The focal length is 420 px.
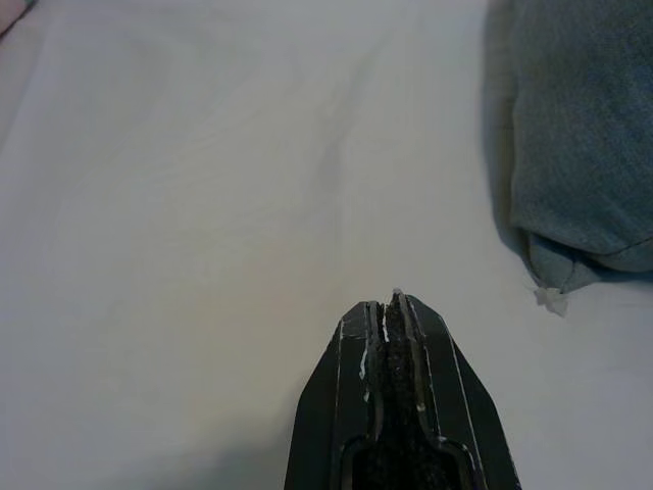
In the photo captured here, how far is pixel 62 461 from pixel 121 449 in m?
0.03

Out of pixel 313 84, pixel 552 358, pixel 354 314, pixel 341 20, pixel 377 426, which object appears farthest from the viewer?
pixel 341 20

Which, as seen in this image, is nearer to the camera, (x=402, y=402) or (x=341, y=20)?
(x=402, y=402)

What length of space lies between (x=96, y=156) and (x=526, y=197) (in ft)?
1.04

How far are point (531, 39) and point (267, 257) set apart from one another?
0.21m

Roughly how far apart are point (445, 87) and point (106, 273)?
27.3 centimetres

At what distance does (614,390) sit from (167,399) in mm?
210

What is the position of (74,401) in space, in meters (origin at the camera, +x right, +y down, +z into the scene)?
(-0.133, 0.079, 0.216)

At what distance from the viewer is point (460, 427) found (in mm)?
66

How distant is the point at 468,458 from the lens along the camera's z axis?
0.06 m

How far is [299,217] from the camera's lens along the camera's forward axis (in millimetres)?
265

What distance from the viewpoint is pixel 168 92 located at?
1.232ft

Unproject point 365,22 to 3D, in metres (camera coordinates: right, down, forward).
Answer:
(0.033, -0.214, 0.393)

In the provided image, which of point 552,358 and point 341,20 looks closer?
point 552,358

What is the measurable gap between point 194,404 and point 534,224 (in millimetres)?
196

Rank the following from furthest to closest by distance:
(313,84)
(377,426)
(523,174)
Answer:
(313,84)
(523,174)
(377,426)

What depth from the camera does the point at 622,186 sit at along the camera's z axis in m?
0.18

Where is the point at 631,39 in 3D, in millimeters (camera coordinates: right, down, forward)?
(129, -90, 179)

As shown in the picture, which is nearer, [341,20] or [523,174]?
[523,174]

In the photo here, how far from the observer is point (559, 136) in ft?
0.68

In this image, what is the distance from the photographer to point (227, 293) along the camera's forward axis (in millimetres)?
241

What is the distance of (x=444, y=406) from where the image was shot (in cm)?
6.9

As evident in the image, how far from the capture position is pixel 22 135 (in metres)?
0.37
